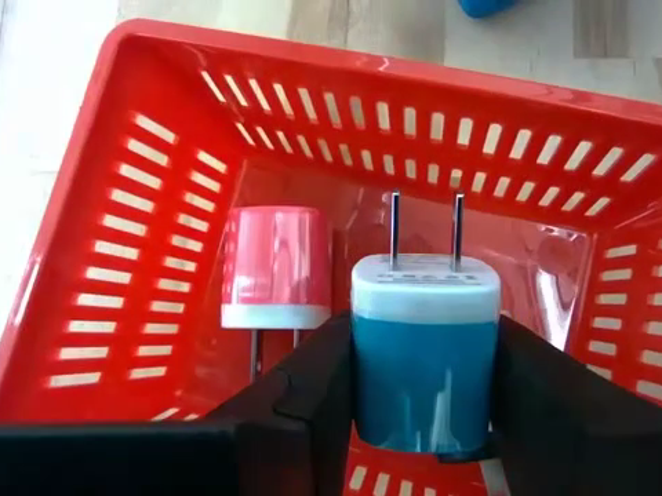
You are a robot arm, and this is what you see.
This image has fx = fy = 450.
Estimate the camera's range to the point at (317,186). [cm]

21.9 cm.

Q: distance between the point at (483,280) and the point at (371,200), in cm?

12.9 cm.

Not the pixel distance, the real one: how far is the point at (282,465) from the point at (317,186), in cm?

17.9 cm.

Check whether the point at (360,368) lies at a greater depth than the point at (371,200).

No.

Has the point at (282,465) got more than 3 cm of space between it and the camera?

Yes.

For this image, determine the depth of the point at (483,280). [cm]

8.7 cm.

